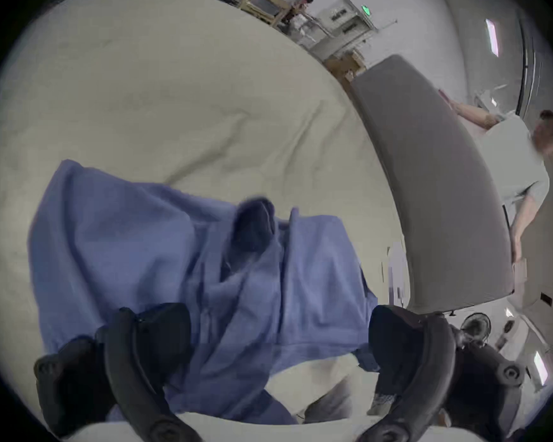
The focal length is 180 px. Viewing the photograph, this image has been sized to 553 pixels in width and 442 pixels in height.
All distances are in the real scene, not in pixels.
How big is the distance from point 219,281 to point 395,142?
991 millimetres

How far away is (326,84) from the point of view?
0.716 m

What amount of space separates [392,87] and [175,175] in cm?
123.4

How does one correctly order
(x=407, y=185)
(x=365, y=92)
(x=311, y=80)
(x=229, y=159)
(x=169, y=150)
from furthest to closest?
1. (x=365, y=92)
2. (x=407, y=185)
3. (x=311, y=80)
4. (x=229, y=159)
5. (x=169, y=150)

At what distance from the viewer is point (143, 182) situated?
128 millimetres

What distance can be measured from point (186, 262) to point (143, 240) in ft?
0.129

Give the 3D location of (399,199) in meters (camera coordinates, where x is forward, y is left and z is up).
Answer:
(0.707, -0.570, 0.102)

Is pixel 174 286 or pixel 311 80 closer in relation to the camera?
pixel 174 286

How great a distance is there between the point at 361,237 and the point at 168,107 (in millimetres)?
435

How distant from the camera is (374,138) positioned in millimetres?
827

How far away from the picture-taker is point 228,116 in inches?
8.55

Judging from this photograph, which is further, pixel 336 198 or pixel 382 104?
pixel 382 104

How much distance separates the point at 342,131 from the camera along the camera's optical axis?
0.553 m

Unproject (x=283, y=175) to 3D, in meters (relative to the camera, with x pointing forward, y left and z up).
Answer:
(0.258, -0.010, 0.066)

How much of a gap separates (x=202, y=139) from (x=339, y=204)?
0.918ft

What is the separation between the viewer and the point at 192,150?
169 millimetres

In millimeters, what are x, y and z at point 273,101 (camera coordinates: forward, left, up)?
(308, 7, 237)

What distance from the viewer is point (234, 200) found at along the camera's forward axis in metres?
0.190

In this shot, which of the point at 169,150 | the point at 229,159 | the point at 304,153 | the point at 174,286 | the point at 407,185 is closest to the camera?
the point at 174,286

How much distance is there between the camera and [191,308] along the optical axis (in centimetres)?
12.3

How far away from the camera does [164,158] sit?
0.481ft

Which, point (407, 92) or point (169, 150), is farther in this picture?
point (407, 92)

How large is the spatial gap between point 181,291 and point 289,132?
0.302 meters
